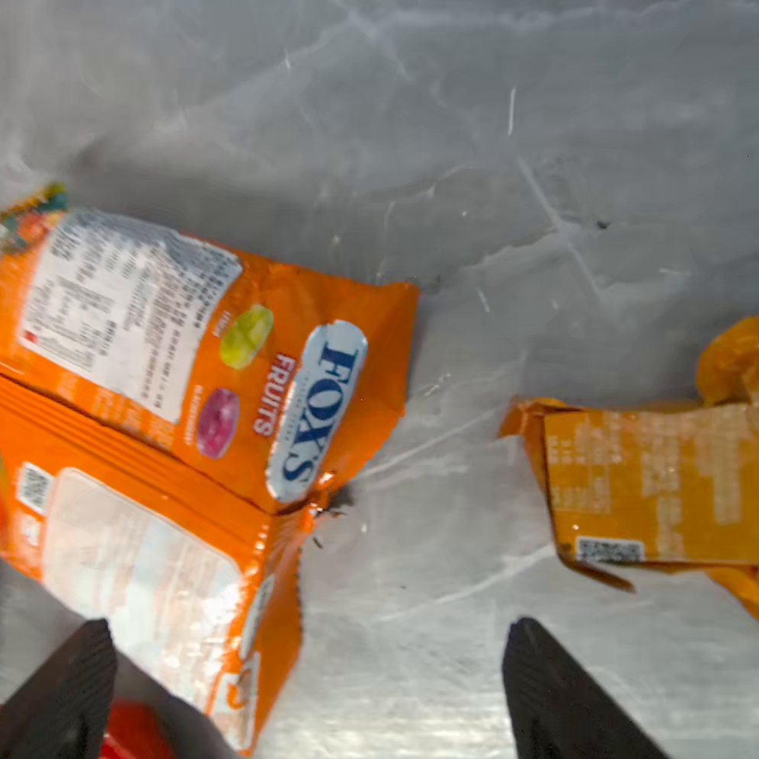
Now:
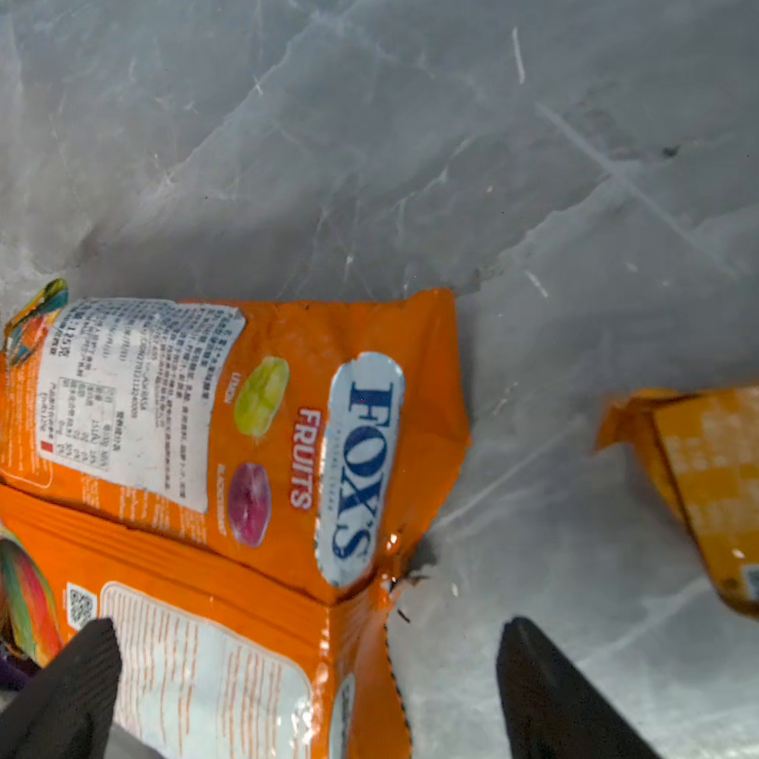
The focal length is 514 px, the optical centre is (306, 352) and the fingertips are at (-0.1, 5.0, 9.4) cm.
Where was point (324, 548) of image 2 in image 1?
[274, 469]
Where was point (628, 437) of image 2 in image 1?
[522, 432]
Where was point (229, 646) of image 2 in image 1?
[174, 538]
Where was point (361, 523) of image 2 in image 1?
[309, 456]
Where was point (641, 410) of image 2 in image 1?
[536, 413]
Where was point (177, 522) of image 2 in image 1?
[146, 427]
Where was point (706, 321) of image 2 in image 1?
[596, 359]
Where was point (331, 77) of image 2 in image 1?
[355, 76]
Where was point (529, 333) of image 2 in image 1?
[467, 337]
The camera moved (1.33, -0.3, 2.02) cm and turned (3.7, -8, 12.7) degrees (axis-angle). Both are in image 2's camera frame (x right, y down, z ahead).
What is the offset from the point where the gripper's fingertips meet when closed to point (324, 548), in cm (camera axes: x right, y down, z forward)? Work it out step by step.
Same point in image 1: (274, 469)
Lens distortion: small
Corrected for the turn = (274, 469) rotated by (-3.7, 8, -12.7) degrees = (376, 501)
Parallax in x = 376 − 324 = 52 px
Pixels from centre = 376 − 306 = 70 px
Depth = (focal length × move right − pixels from centre × move ahead) / parallax = (514 × 1.33 − 70 × 2.02) / 52 = (683.62 − 141.4) / 52 = 542.22 / 52 = 10.4 cm
Right of the camera ≈ 0.4 cm
Down from the camera ≈ 3.7 cm
Offset = (right, down, depth) − fingertips = (0.4, 3.7, 10.4) − (-0.1, 5.0, 9.4) = (0.5, -1.3, 1.0) cm
Between the fingers? maybe
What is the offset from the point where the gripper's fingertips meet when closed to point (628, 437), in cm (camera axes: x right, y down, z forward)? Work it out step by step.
Same point in image 1: (522, 432)
Lens distortion: small
Corrected for the turn = (522, 432) rotated by (-3.7, 8, -12.7) degrees = (632, 411)
Parallax in y = 411 − 437 = -26 px
Pixels from centre = 411 − 352 = 59 px
Depth = (focal length × move down − pixels from centre × move ahead) / parallax = (514 × (-0.3) − 59 × 2.02) / (-26) = (-154.2 − 119.18) / (-26) = -273.38 / (-26) = 10.5 cm
Right of the camera = (x − centre x) × depth / focal length = (628 − 306) × 10.5 / 514 = 6.6 cm
Down from the camera = (y − centre y) × depth / focal length = (437 − 352) × 10.5 / 514 = 1.7 cm
Offset = (right, down, depth) − fingertips = (6.6, 1.7, 10.5) − (-0.1, 5.0, 9.4) = (6.7, -3.3, 1.1) cm
Between the fingers? no
